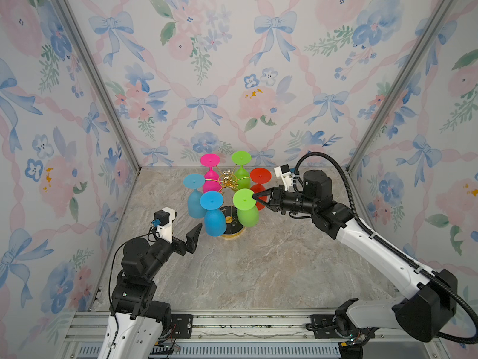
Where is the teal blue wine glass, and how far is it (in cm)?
(194, 181), 77.2 cm
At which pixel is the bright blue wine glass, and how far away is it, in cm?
(215, 220), 77.4 cm
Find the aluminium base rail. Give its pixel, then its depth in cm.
(263, 333), 75.1 cm
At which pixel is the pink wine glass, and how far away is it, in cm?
(212, 182), 77.6 cm
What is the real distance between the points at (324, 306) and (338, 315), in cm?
13.2
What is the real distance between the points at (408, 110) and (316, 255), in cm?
67.2
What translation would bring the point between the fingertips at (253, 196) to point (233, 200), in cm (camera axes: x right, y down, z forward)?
-6.3, 1.2, 0.6
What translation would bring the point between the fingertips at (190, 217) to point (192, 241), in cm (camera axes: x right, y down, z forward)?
2.1, 5.5, -8.1
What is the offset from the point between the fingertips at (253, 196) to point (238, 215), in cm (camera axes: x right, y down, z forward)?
-4.4, 7.0, 9.5
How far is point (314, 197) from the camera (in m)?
0.584
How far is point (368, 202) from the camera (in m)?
1.126
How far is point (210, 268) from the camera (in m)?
0.890
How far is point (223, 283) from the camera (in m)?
0.852
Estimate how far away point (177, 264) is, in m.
0.898
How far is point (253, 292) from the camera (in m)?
0.834
